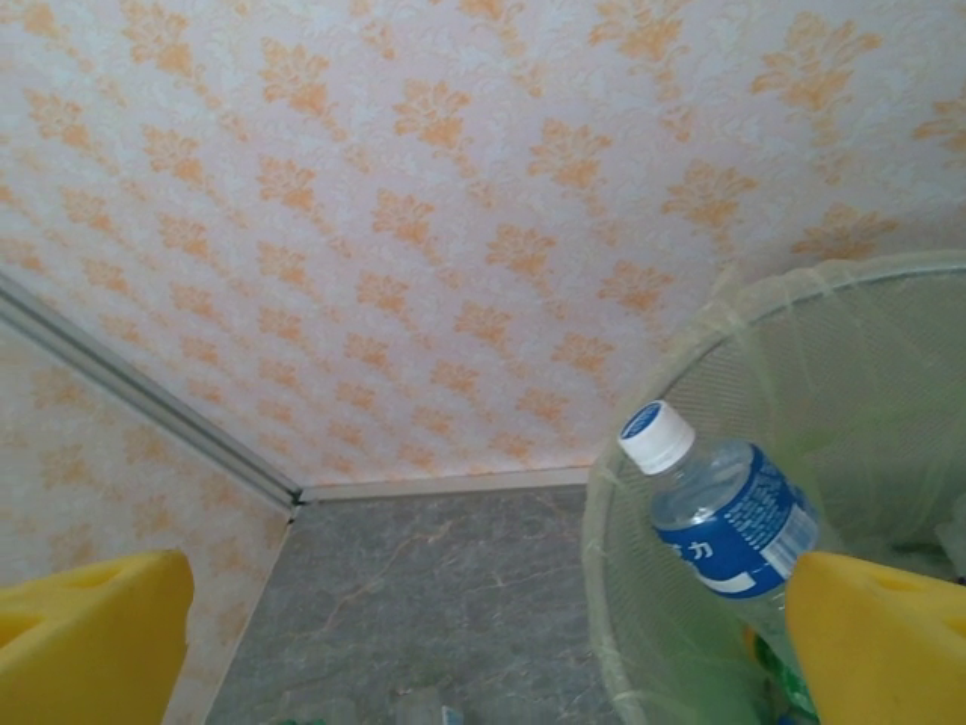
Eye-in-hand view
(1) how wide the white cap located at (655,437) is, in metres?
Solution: Something like 0.029 metres.
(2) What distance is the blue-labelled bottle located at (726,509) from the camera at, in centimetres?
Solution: Maybe 26.0 centimetres.
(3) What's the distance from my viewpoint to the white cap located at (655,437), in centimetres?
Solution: About 27.1 centimetres from the camera.
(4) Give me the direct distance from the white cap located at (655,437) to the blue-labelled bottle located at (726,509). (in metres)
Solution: About 0.043 metres.
